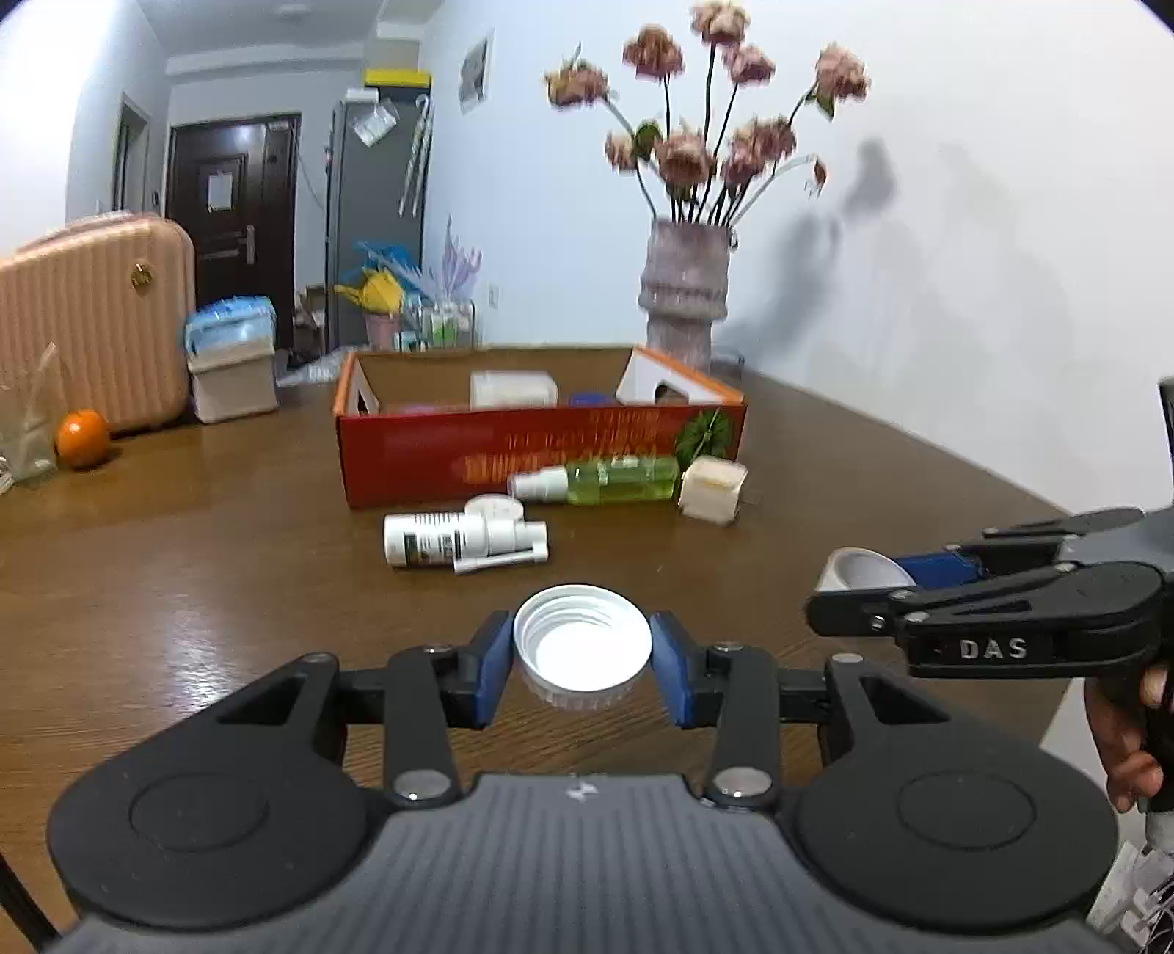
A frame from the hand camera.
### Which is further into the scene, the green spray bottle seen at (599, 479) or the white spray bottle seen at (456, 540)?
green spray bottle

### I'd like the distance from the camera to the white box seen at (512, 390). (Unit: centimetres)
54.8

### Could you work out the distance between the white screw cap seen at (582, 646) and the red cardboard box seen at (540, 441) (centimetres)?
26.5

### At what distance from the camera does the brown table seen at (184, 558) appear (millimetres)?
289

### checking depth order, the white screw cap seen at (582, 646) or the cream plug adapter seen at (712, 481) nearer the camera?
white screw cap

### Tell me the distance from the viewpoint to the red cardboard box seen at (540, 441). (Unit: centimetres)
40.0

